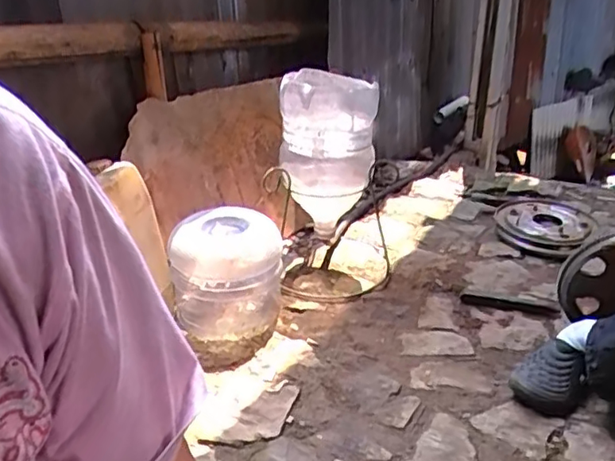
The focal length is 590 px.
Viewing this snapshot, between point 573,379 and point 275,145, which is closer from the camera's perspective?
point 573,379

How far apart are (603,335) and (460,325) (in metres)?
0.372

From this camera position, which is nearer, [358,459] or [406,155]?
[358,459]

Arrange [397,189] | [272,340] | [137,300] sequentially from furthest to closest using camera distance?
[397,189] > [272,340] > [137,300]

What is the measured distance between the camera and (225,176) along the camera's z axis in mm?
1619

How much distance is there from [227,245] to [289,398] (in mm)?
382

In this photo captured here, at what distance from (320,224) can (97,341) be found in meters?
1.232

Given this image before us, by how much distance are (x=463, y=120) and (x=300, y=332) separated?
1.270 m

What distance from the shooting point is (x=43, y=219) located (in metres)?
0.251

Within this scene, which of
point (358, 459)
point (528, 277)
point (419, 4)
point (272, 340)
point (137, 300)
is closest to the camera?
point (137, 300)

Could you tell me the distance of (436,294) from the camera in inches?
60.83

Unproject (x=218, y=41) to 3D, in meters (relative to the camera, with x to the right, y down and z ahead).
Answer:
(-0.219, -0.462, 1.448)

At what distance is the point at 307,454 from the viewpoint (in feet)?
3.532

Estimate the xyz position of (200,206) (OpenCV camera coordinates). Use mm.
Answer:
(-277, -63, 1532)

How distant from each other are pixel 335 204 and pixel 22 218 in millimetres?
1187

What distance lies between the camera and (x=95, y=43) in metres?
1.230

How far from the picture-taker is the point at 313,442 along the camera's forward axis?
1112mm

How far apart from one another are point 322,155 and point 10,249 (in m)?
1.143

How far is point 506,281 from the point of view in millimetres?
1589

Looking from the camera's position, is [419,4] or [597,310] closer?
[597,310]

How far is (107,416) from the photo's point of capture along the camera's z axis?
301 millimetres

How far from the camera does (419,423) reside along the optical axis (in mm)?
1143

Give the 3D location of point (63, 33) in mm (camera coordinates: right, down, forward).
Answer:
(-468, -377, 1133)
